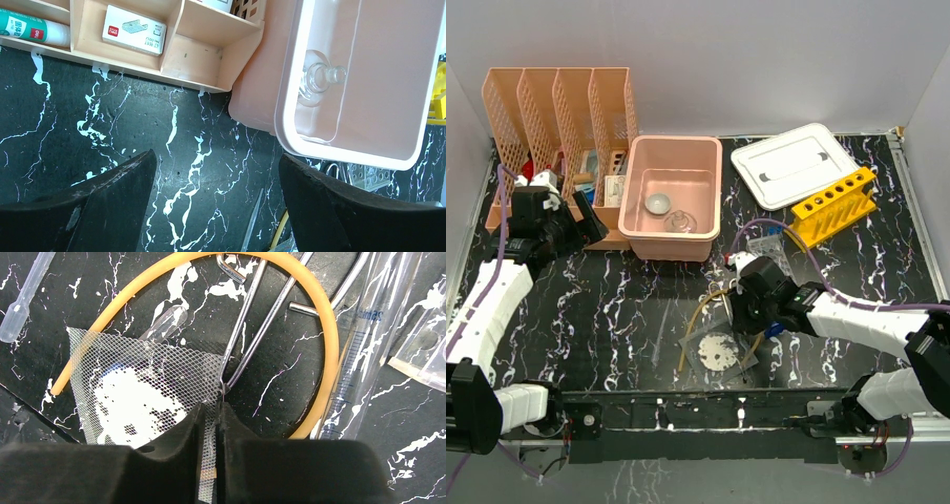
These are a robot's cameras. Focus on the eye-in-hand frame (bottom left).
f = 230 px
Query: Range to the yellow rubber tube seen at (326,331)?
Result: 12.5 centimeters.
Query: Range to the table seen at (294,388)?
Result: 14.8 centimeters.
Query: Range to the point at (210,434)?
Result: 16.9 centimeters.
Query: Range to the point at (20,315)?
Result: 17.8 centimeters.
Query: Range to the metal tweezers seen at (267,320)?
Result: 13.9 centimeters.
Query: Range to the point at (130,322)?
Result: 16.3 centimeters.
